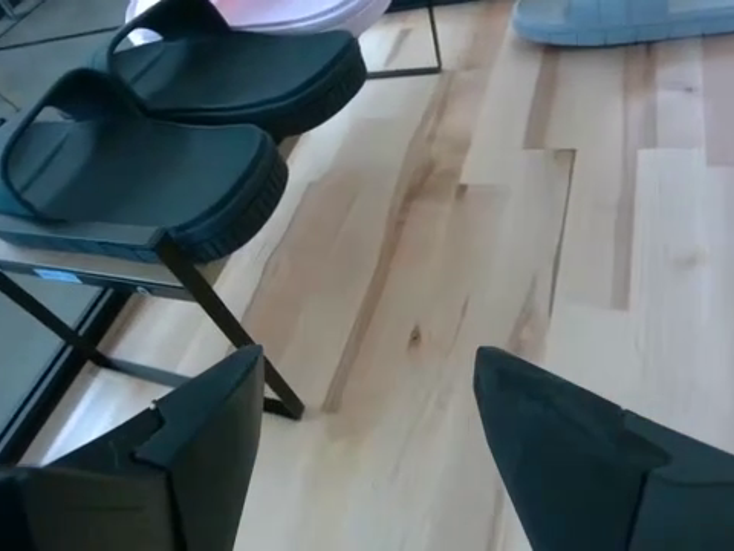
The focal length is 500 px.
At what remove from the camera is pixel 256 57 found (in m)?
0.287

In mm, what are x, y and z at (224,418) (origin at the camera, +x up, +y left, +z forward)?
(-22, 22, 75)

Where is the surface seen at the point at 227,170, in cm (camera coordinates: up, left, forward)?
(4.7, 6.3, 21.8)

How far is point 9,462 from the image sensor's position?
1.159 ft

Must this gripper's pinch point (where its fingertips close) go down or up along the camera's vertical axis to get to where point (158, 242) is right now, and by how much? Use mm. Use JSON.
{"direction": "up", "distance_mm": 33}

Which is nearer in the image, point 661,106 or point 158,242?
point 158,242

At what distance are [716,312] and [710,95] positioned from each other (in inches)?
8.56

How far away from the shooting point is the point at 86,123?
0.956ft

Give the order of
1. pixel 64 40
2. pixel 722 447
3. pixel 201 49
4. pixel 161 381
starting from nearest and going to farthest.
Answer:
pixel 722 447 < pixel 201 49 < pixel 161 381 < pixel 64 40

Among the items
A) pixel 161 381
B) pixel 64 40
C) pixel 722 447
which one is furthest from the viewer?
pixel 64 40

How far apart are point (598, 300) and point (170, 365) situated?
31.2 centimetres

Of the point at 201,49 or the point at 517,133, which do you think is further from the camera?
the point at 517,133

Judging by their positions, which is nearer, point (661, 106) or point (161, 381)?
point (161, 381)

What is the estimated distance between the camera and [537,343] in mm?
322

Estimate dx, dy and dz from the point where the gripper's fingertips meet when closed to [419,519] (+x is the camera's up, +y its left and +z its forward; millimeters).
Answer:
(-113, -27, 161)

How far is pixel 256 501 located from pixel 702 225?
1.123 ft

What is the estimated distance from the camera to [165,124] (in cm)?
26.6

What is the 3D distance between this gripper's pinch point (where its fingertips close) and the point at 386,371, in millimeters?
228

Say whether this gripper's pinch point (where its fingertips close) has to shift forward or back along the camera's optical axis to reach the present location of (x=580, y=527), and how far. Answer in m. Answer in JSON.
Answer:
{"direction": "back", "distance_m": 0.037}

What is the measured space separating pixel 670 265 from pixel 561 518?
310 millimetres

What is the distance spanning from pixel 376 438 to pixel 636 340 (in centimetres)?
16.7

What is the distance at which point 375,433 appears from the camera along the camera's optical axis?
0.308 metres

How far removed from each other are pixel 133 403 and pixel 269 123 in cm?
24.6

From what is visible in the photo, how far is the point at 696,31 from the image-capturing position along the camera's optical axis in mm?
468

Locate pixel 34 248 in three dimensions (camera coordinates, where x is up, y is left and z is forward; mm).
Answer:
(15, 188, 264)

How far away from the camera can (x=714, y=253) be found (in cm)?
33.3

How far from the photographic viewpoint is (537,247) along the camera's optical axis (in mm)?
370
